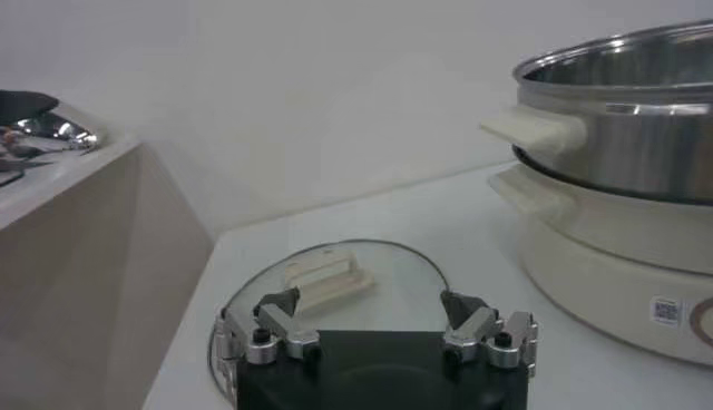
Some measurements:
Q1. In this image, which is closer: the point at (559, 106) or the point at (300, 83)?
A1. The point at (559, 106) is the nearer one.

Q2. Which of the two, the point at (121, 35) or the point at (552, 207), is further from the camera?
A2. The point at (121, 35) is the more distant one.

Q3. Looking at this photo, would you say the point at (289, 358) is nearer to the camera than the point at (253, 242)? Answer yes or no.
A3. yes

Q4. How far apart, point to point, are the point at (255, 59) and the point at (253, 242)?
A4. Estimated: 0.292 metres.

Q5. What's the camera's distance to the point at (255, 59)?
A5. Approximately 0.565 metres.

Q6. How far does the point at (300, 83) sit from the point at (559, 106)?
A6. It's about 0.420 metres.

